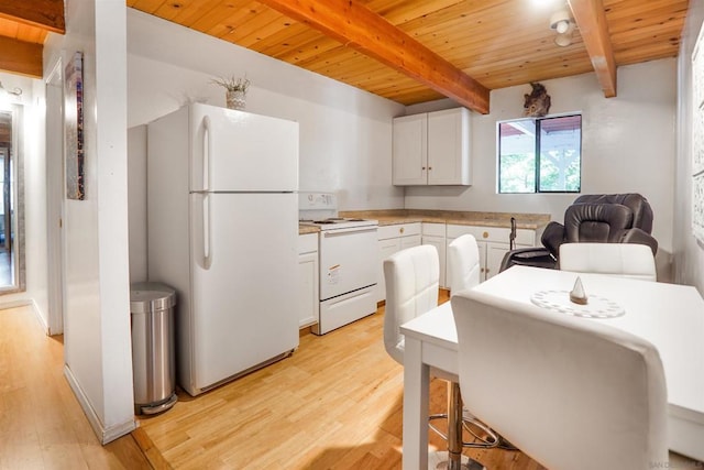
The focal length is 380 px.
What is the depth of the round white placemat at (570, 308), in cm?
133.9
